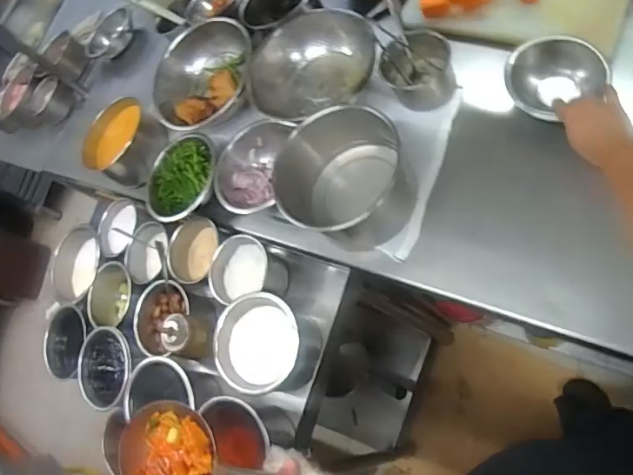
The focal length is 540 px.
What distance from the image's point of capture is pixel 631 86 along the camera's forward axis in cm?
73.5

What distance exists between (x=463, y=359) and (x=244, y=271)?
0.833 metres

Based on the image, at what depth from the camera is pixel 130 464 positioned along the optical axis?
63.3cm

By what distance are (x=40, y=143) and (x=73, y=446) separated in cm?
135.1

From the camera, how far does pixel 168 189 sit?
0.976m

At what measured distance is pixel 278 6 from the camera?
1090mm

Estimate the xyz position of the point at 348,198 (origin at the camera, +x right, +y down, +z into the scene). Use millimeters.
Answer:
(50, -60, 846)

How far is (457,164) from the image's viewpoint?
84.4cm

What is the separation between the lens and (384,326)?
1.386m

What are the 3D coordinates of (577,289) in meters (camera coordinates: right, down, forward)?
(0.368, 0.069, 0.692)

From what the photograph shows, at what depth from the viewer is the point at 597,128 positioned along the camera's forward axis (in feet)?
2.017

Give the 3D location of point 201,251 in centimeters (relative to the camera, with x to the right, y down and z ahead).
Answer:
(-21.6, 2.1, 98.7)

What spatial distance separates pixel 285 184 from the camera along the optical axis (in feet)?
2.694

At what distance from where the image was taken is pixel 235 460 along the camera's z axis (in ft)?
2.648
